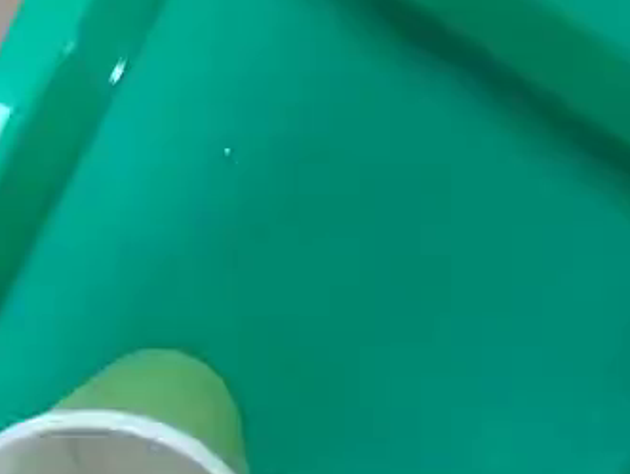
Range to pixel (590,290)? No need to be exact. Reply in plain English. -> The depth is 9 in.
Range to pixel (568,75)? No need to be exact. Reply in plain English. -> The depth is 8 in.
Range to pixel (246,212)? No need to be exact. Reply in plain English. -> The depth is 9 in.
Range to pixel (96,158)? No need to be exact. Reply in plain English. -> The depth is 9 in.
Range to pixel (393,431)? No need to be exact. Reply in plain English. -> The depth is 9 in.
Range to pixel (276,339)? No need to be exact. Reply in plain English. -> The depth is 9 in.
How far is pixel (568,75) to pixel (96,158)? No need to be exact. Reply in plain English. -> That's roughly 5 in.
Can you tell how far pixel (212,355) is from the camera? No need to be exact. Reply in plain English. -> 9 in or so.
